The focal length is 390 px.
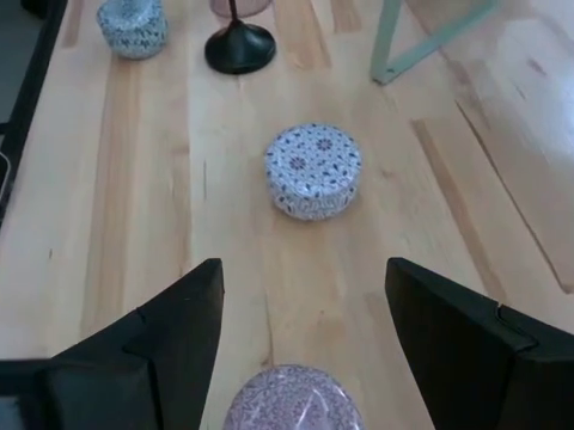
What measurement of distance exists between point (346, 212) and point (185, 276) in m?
0.19

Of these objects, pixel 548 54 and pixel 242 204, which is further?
pixel 548 54

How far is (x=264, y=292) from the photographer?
245mm

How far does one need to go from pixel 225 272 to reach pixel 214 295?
16.5 cm

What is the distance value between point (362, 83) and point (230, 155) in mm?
136

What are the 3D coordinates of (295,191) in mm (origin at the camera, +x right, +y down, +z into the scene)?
(5, -14, 237)

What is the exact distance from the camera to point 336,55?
0.36 metres

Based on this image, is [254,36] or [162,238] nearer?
[162,238]

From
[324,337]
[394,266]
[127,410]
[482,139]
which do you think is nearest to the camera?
[127,410]

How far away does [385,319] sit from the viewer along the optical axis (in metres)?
0.23

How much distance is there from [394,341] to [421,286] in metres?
0.15

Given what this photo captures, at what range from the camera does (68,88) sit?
0.36 m

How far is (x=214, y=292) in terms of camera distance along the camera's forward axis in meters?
0.09

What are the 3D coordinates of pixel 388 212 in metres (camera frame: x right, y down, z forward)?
(0.070, -0.002, 0.272)

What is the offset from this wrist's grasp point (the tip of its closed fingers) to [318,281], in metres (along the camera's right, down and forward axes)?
(0.012, 0.024, 0.138)

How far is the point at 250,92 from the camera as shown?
344 millimetres

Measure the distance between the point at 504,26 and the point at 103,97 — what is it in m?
0.39

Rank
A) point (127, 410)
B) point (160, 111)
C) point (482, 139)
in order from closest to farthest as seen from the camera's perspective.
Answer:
point (127, 410)
point (482, 139)
point (160, 111)

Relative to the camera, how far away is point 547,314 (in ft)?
0.75

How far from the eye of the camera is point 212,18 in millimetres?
410

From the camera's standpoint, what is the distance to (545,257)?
249 millimetres

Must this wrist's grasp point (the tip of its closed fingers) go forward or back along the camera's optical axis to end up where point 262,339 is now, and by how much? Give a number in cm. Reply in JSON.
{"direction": "forward", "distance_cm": 12.0}

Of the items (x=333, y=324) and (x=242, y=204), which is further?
(x=242, y=204)

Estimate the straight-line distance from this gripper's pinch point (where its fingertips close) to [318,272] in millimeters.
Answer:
143

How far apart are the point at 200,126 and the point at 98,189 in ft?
0.31

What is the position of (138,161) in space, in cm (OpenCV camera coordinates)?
(-11.9, -4.2, 30.7)

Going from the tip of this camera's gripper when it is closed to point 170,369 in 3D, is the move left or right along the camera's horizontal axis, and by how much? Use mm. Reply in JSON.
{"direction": "left", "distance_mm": 27}
